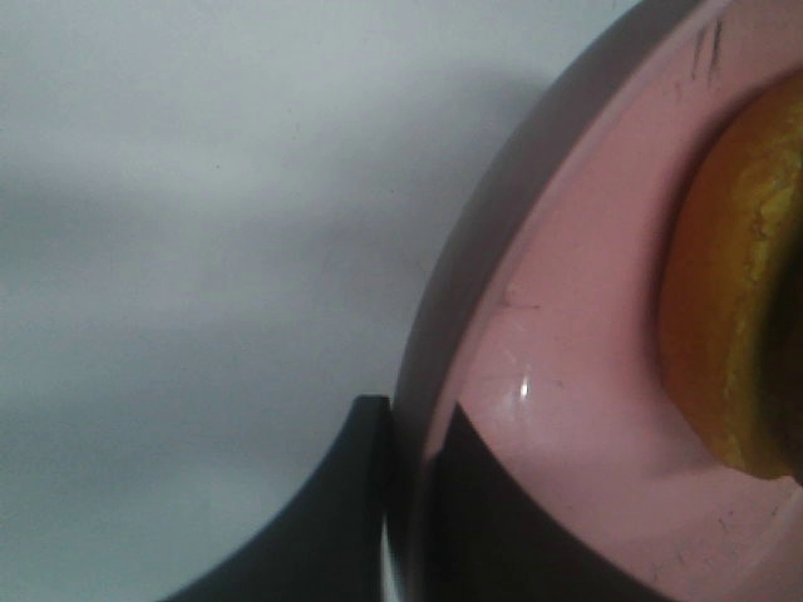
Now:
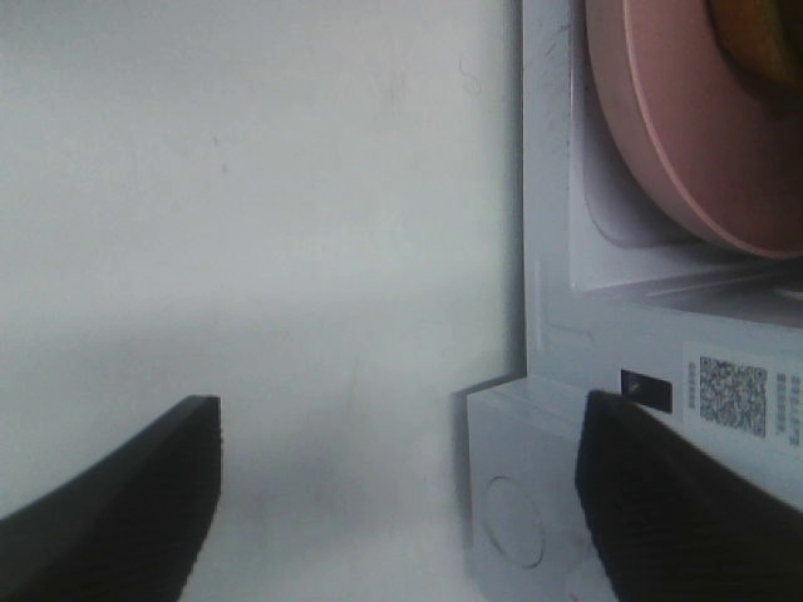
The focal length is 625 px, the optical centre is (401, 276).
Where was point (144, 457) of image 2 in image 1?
on the gripper
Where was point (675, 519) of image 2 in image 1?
on the gripper
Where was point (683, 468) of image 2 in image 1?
on the gripper
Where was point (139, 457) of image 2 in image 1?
on the gripper
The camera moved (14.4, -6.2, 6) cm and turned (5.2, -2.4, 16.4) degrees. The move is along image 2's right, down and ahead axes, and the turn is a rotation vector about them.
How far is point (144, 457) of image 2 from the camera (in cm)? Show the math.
Match in image 1: it moves with the camera, so can't triangulate
Estimated depth ≈ 9.1 cm
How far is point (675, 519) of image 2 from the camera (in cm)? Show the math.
Match in image 1: it moves with the camera, so can't triangulate
Estimated depth ≈ 8.7 cm
